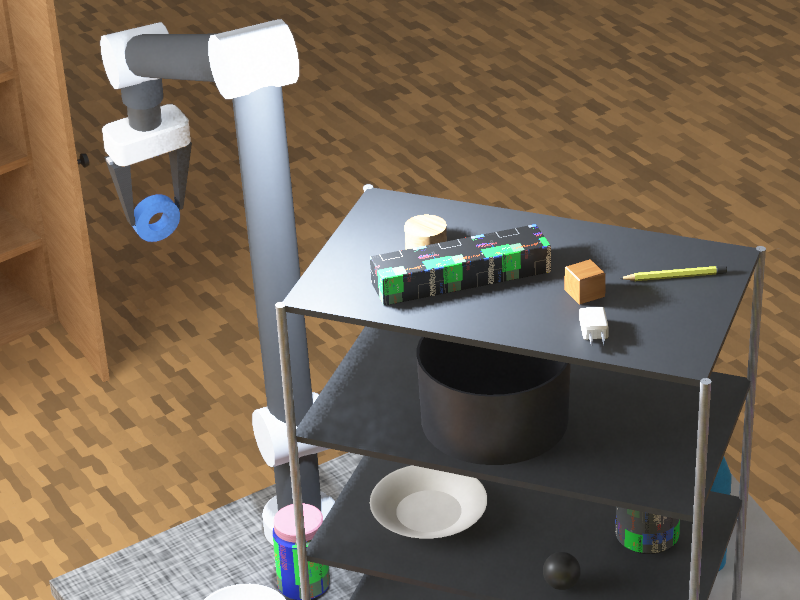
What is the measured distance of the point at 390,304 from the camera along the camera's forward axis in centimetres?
214.8

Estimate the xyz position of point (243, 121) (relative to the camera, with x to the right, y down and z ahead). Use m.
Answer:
(-0.181, -0.207, 2.328)

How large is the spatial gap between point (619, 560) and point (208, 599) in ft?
1.79

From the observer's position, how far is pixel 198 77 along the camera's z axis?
8.069ft

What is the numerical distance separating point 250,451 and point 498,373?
1.57 meters

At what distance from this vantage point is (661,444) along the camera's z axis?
2213 millimetres

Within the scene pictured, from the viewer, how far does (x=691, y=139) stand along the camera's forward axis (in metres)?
4.76

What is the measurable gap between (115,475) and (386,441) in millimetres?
1641

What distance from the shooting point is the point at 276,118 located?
91.77 inches

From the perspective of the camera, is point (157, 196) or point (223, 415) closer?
point (157, 196)

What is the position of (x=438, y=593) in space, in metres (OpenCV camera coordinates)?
(0.049, 0.372, 2.547)

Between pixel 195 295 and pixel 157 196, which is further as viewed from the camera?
pixel 195 295

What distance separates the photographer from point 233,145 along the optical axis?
15.827 feet

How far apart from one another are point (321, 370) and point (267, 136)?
1737 mm

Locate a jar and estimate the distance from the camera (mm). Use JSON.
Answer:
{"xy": [289, 553], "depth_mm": 2513}

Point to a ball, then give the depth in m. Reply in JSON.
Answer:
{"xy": [561, 570], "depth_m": 2.257}

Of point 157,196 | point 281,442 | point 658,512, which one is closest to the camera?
point 658,512

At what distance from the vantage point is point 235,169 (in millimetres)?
4728

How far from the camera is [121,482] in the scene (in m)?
3.77
